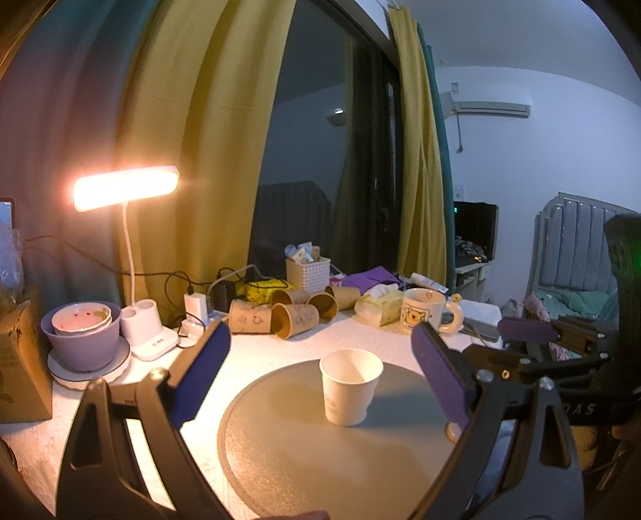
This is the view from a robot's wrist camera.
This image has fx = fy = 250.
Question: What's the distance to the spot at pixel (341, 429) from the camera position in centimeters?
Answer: 24 cm

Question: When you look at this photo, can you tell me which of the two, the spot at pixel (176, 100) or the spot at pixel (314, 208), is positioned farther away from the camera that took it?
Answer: The spot at pixel (314, 208)

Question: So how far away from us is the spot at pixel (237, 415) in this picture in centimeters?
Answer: 25 cm

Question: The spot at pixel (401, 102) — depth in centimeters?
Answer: 111 cm

